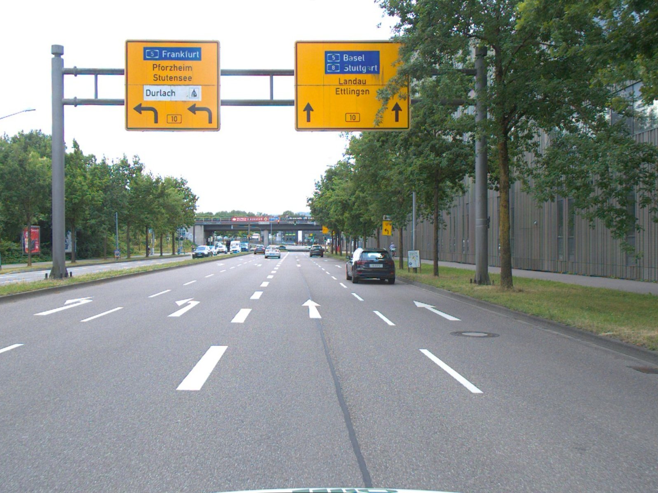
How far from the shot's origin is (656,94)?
948 centimetres

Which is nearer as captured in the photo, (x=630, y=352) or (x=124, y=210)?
(x=630, y=352)

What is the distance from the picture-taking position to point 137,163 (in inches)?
3102

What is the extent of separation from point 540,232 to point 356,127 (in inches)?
667

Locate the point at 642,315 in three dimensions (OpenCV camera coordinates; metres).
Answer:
(6.47, 1.35, 13.89)

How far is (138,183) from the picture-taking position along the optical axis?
76.7 meters

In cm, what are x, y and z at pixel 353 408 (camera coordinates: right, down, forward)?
(23, 147, 632)

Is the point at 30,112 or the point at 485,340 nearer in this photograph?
the point at 485,340

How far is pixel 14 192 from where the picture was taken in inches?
1866

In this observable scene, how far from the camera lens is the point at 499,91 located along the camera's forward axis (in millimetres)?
18720

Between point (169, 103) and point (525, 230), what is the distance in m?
23.1

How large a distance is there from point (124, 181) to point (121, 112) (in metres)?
57.8

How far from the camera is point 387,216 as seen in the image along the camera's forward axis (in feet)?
140

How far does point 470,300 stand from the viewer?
1883 cm

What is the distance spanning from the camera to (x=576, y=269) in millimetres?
31374

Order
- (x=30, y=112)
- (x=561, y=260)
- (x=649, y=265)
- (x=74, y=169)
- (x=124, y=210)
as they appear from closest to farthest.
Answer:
(x=649, y=265), (x=561, y=260), (x=30, y=112), (x=74, y=169), (x=124, y=210)

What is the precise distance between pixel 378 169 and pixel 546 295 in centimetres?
2428

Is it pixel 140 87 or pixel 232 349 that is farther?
pixel 140 87

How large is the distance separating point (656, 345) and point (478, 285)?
12.5m

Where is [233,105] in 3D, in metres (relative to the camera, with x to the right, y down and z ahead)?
(-3.31, -4.64, 22.86)

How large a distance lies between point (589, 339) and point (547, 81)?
8915mm

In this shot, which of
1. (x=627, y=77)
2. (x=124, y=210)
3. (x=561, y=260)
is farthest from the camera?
(x=124, y=210)

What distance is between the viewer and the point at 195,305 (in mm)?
16427
